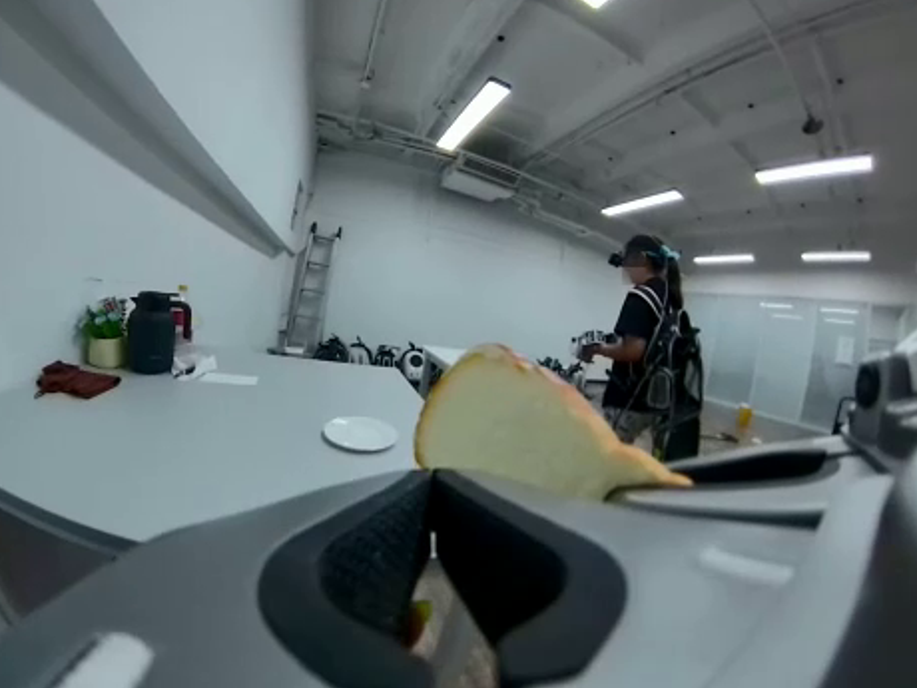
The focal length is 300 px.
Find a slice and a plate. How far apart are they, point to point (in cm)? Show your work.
Slice: pixel (523, 423), depth ≈ 12.7 cm
Plate: pixel (357, 435), depth ≈ 57.4 cm
Offset across the image ≈ 25.2 cm
Depth offset = 57.4 − 12.7 = 44.7 cm
Distance = √(offset across the image² + depth offset²) = √(25.2² + 44.7²) = 51.3 cm
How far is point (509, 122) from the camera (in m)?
3.07
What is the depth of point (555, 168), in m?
4.13
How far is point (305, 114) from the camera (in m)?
2.37
